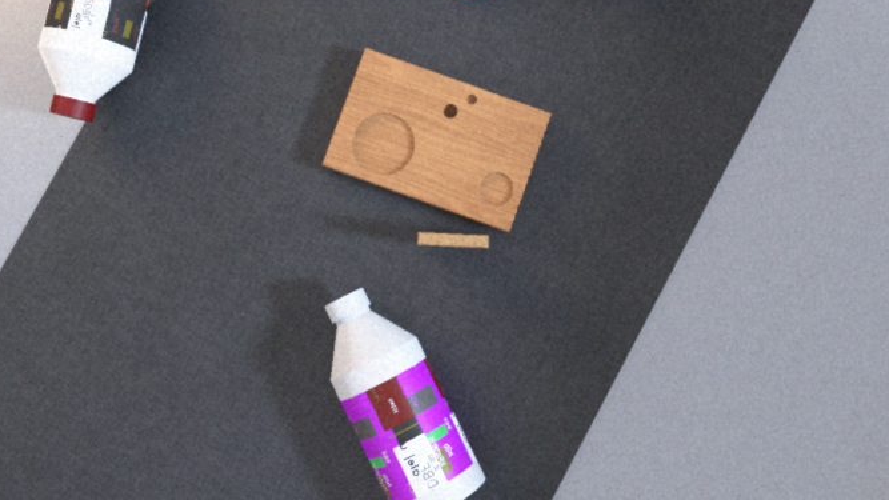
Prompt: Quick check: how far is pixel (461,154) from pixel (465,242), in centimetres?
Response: 7.7

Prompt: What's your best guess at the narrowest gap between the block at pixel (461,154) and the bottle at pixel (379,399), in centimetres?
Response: 7.4

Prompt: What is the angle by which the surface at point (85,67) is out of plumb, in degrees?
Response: 47

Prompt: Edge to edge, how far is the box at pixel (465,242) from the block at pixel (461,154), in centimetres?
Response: 0.8

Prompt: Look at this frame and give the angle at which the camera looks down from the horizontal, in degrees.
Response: 88

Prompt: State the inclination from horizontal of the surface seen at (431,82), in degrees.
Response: 0

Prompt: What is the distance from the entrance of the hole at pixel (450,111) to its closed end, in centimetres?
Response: 1.0

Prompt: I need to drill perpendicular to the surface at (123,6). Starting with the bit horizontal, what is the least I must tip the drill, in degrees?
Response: 39

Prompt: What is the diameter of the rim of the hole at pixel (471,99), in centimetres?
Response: 0.8

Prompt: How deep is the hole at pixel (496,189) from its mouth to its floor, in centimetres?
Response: 0.3

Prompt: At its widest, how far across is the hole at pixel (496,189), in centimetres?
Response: 2.5

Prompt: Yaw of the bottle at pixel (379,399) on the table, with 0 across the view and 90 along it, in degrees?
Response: 63

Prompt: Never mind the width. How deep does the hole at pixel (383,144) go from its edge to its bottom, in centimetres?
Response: 0.4

